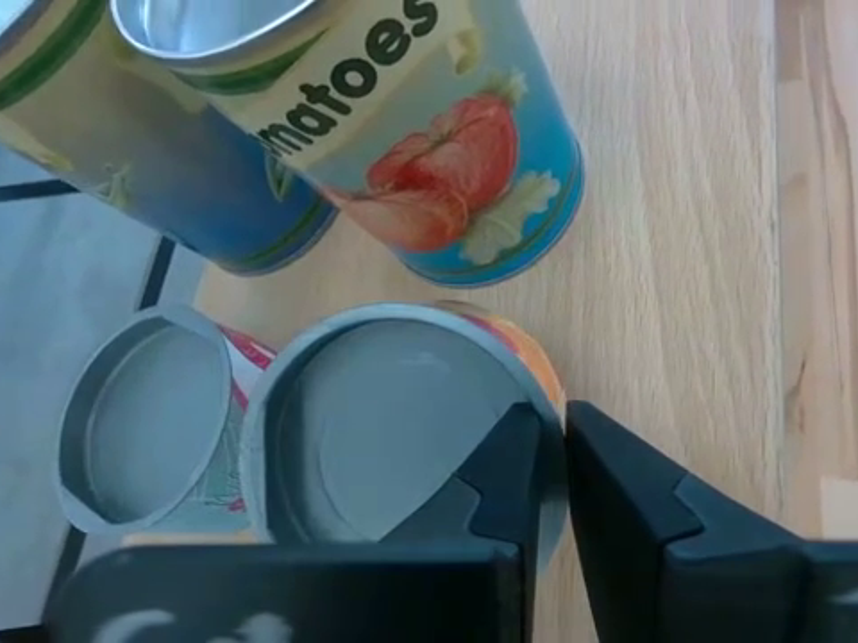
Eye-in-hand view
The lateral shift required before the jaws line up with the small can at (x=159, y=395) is 10.5 cm left.
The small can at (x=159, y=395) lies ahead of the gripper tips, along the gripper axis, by 4.9 cm.
